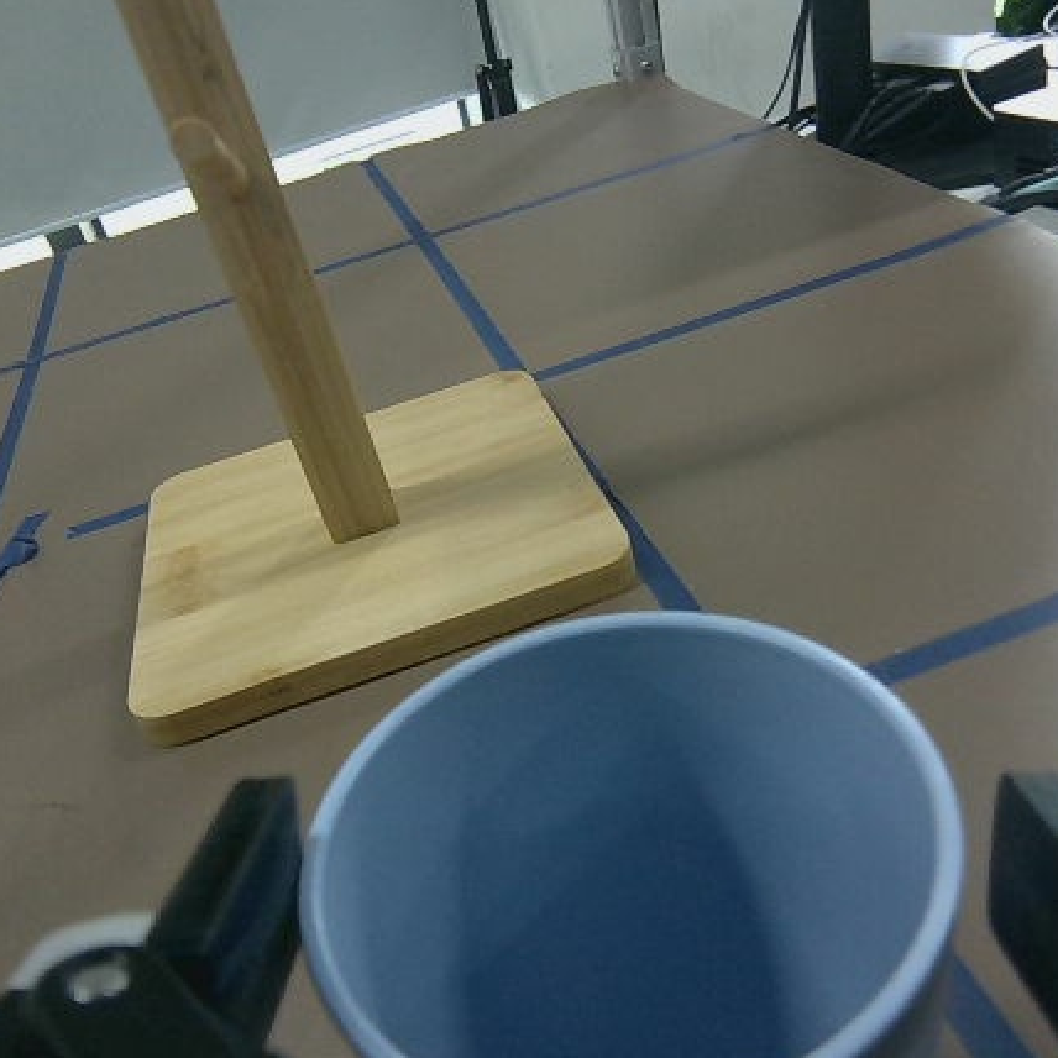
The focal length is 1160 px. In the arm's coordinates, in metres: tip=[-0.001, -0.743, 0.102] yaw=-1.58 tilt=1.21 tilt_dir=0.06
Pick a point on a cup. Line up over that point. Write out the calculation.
Cup: at (634, 868)
Going straight down, the gripper lands at: (692, 1027)
Gap right in the image ≈ -0.004 m
Gap up in the image ≈ 0.010 m
Image right, in the arm's axes = (cos(yaw), sin(yaw)) = (cos(-1.58), sin(-1.58)) = (-0.009, -1.000)
Image up, in the arm's axes = (-sin(yaw), cos(yaw)) = (1.000, -0.009)
Move = gap right × image right + gap up × image up = -0.004 × (-0.009, -1.000) + 0.010 × (1.000, -0.009) = (0.010, 0.004) m
New position = tip + move = (-0.001, -0.743) + (0.010, 0.004) = (0.009, -0.739) m
Length of the move = √(0.010² + 0.004²) = 0.011 m
Lined up before the move (within 0.02 m)? 0.011 < 0.02, so yes
